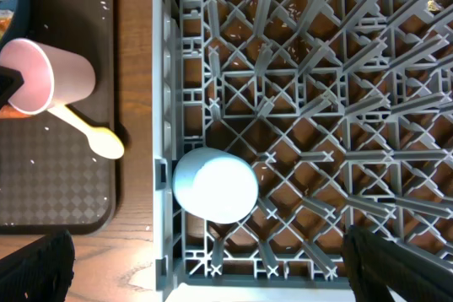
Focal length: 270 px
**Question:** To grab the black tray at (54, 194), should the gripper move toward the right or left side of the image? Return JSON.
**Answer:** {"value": "left"}

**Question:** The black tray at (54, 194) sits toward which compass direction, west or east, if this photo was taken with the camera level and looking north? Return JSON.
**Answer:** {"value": "west"}

